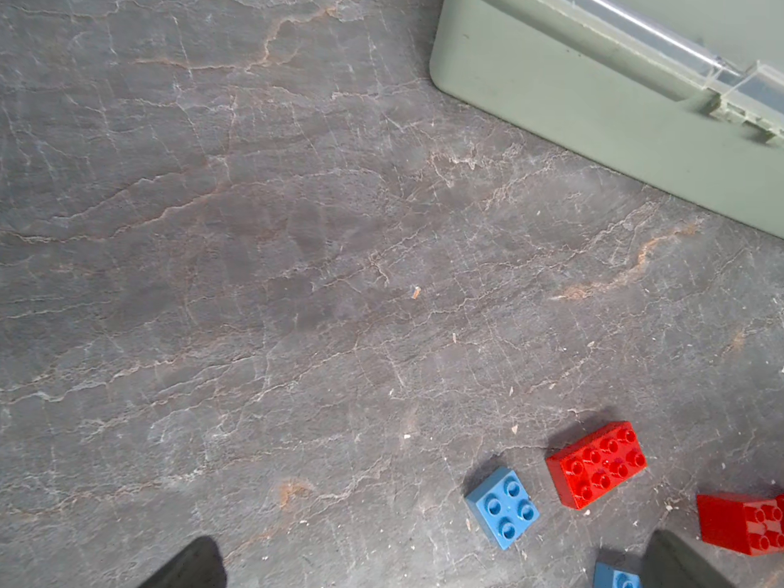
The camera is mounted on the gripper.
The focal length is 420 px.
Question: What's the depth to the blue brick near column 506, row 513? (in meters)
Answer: Roughly 0.256 meters.

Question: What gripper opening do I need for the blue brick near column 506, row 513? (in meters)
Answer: Best guess: 0.033 meters.

